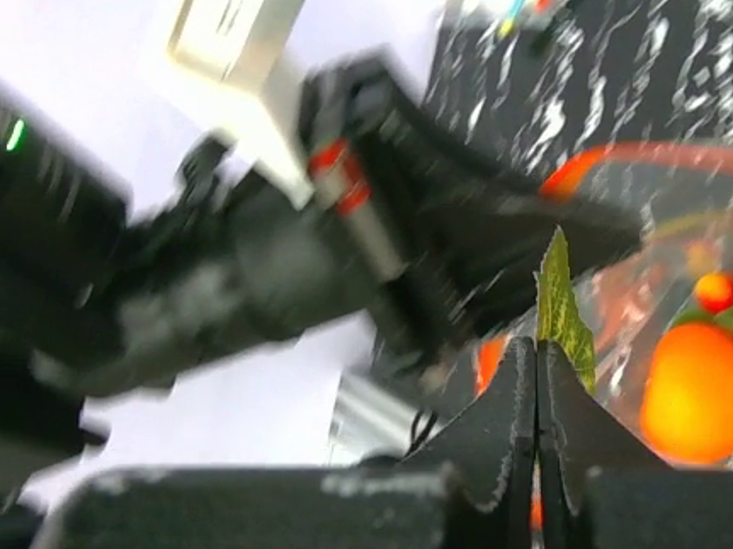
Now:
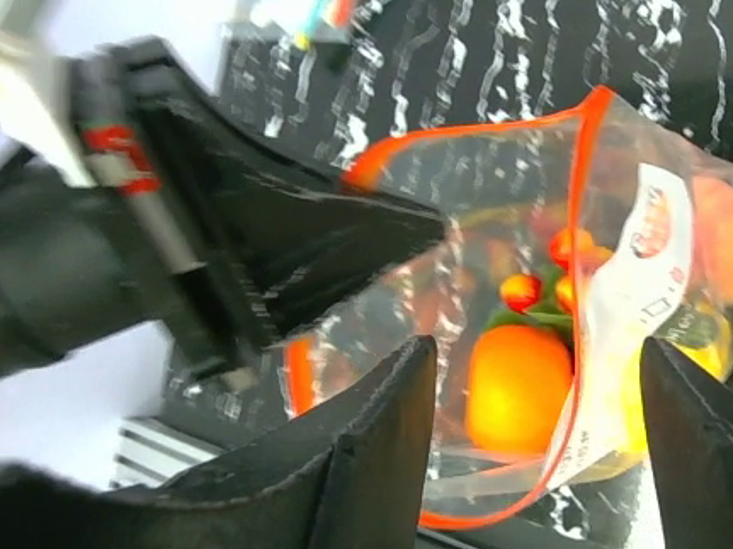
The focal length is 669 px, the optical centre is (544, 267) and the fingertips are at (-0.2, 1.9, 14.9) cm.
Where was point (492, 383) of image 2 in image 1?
[673, 384]
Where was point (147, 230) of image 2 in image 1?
[359, 242]
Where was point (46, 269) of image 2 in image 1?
[279, 265]
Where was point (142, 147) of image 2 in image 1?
[358, 161]
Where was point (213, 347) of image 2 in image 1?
[413, 342]
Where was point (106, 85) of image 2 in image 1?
[333, 103]
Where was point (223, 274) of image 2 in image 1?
[425, 278]
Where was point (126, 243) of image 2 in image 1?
[342, 250]
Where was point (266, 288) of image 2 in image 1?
[463, 290]
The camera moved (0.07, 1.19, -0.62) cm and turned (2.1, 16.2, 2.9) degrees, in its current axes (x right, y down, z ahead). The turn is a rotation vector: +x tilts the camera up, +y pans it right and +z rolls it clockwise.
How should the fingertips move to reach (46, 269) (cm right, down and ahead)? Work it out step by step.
In image 1: (279, 265)
Lens distortion: small
Corrected for the turn = (279, 265) rotated by (-2.1, -16.2, -2.9) degrees = (26, 313)
Parallax in y = 313 - 269 = 44 px
Pixels from centre = 313 - 267 = 46 px
Depth = (focal length * move down - pixels from centre * move ahead) / parallax = (669 * 1.19 - 46 * (-0.62)) / 44 = (796.11 - (-28.52)) / 44 = 824.63 / 44 = 18.7 cm
Right of the camera ≈ -14.1 cm
Down from the camera ≈ 0.1 cm
Offset = (right, down, depth) - fingertips = (-14.1, 0.1, 18.7) - (-0.2, 1.9, 14.9) = (-13.9, -1.8, 3.8) cm
Would the fingertips close on that exact spot? no
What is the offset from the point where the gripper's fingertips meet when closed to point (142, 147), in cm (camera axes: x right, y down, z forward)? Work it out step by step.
In image 1: (358, 161)
Lens distortion: small
Corrected for the turn = (358, 161) rotated by (-2.1, -16.2, -2.9) degrees = (126, 190)
Parallax in y = 190 - 147 = 43 px
Pixels from centre = 190 - 267 = -77 px
Depth = (focal length * move down - pixels from centre * move ahead) / parallax = (669 * 1.19 - (-77) * (-0.62)) / 43 = (796.11 - 47.74) / 43 = 748.37 / 43 = 17.4 cm
Right of the camera ≈ -10.6 cm
Down from the camera ≈ -3.2 cm
Offset = (right, down, depth) - fingertips = (-10.6, -3.2, 17.4) - (-0.2, 1.9, 14.9) = (-10.4, -5.1, 2.5) cm
Would the fingertips close on that exact spot? no
